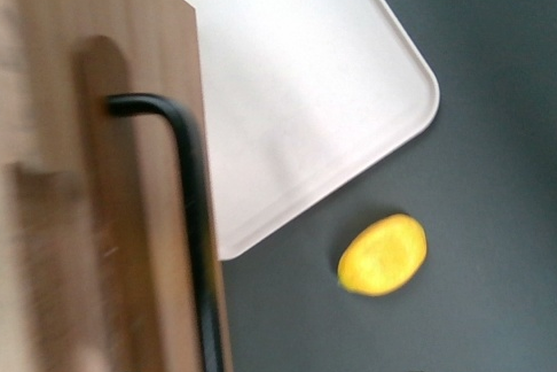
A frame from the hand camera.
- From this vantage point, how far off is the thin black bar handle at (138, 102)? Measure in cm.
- 16.9 centimeters from the camera.
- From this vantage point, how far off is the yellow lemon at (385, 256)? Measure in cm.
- 38.1 centimeters from the camera.
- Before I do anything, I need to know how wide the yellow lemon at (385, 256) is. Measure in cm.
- It measures about 5.7 centimeters.
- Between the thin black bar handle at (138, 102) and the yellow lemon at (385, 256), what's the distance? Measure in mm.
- Looks like 262 millimeters.
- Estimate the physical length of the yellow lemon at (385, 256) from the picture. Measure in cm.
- Estimated 8.4 centimeters.
